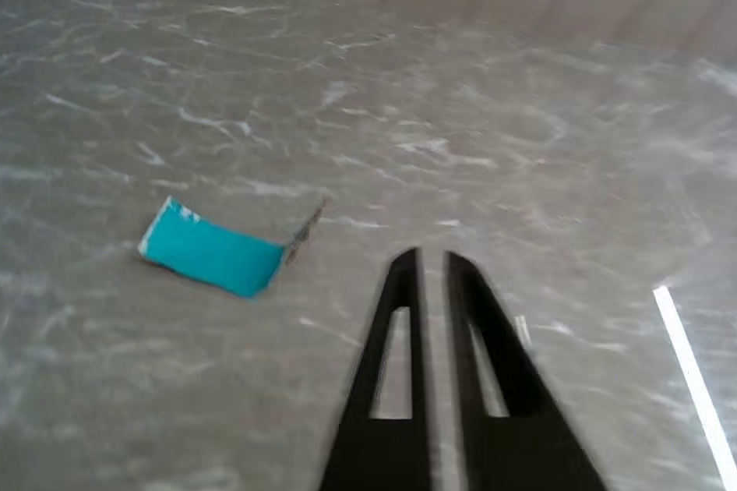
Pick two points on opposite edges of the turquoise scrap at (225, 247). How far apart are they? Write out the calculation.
Real size ≈ 9.0 cm
Endpoints: (139, 245), (297, 249)
Size in the image = √((297 - 139)² + (249 - 245)²) = 158 px
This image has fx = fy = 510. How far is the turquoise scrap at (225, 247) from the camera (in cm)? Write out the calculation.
Depth = focal length · real size / size in the image = 510 · 9.0 / 158 = 29.1 cm
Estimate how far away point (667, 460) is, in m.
0.321
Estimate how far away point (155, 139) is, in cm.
32.5
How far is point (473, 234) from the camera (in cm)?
36.2
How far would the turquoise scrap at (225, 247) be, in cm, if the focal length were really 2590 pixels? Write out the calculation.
Depth = focal length · real size / size in the image = 2590 · 9.0 / 158 = 147.5 cm
